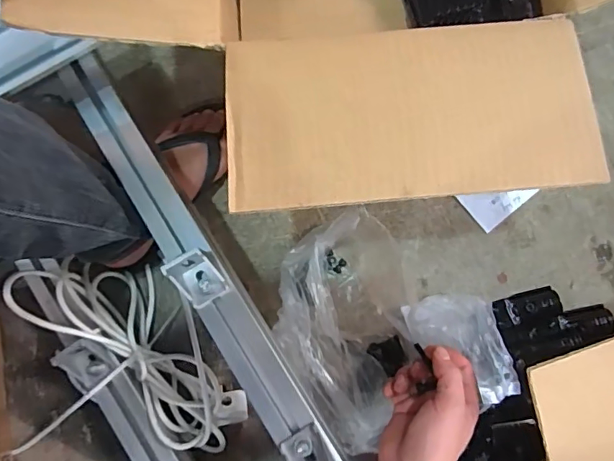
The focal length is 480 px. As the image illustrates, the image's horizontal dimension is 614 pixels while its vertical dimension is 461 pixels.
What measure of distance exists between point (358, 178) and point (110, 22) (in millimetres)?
210

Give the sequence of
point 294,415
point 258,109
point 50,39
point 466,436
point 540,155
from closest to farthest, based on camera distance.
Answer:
1. point 540,155
2. point 258,109
3. point 466,436
4. point 294,415
5. point 50,39

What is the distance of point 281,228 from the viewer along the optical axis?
62.2cm

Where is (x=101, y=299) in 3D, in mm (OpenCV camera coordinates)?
(-239, 82, 608)

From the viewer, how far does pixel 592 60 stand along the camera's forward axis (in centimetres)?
63.0

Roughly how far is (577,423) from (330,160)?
0.294 metres

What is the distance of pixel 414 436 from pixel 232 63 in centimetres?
32.1

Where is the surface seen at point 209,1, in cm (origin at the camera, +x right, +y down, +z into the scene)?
(-7.2, -17.4, 37.9)

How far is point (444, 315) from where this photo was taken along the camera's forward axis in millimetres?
454

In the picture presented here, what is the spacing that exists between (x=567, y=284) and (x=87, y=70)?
595 mm

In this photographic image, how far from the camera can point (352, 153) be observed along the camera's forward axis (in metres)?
0.328

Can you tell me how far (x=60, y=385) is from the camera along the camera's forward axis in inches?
24.24

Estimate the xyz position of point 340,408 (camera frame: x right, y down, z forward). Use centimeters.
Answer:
(3.7, 18.5, 49.9)

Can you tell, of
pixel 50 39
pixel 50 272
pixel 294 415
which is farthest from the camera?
pixel 50 272

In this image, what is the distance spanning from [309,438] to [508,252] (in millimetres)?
336

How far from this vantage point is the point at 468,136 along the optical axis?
33.1 centimetres

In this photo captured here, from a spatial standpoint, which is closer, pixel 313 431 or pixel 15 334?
pixel 313 431

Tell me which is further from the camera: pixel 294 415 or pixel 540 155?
pixel 294 415

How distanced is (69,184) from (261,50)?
0.189 metres

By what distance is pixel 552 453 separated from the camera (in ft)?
1.216

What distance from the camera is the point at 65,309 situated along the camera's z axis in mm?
574

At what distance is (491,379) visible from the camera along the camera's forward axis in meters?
0.390

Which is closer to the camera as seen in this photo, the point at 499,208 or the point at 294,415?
the point at 294,415
